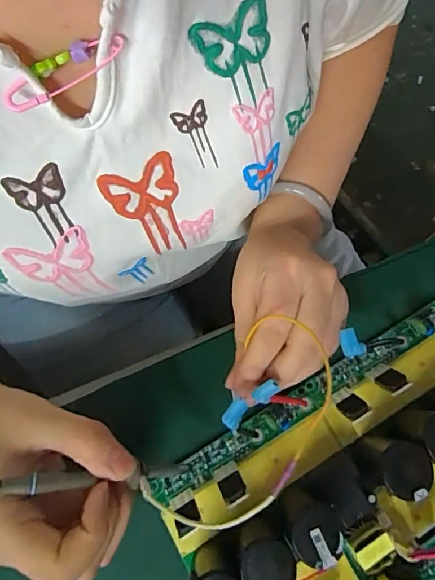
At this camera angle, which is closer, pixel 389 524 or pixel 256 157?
pixel 256 157

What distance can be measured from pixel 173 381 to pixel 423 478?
0.543ft

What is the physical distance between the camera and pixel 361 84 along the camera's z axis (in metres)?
0.349

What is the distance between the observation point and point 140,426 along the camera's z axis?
0.326 metres

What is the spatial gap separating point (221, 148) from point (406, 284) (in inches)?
7.56

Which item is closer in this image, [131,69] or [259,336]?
[131,69]

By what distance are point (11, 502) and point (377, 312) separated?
26.2 cm

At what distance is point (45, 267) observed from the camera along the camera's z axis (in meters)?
0.253

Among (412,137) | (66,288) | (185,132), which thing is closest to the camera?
(185,132)

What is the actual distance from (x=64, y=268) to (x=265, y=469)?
0.182m

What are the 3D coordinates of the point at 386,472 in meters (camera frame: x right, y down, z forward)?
(0.094, 0.099, 0.264)

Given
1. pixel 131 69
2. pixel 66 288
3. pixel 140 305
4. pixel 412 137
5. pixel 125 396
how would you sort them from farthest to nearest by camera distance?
pixel 412 137, pixel 140 305, pixel 125 396, pixel 66 288, pixel 131 69

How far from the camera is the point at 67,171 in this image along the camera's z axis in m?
0.222

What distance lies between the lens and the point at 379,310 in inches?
13.49

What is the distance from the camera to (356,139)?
13.98 inches

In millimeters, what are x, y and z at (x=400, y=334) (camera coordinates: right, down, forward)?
(130, 29, 326)

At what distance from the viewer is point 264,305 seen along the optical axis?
26.9 cm

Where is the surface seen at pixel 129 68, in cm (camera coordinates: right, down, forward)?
(-4.1, -10.3, 19.6)

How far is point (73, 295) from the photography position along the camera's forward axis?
29.3 centimetres

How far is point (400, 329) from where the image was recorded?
32.7 cm

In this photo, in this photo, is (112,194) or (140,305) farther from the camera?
(140,305)

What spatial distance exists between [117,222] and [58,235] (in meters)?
0.032
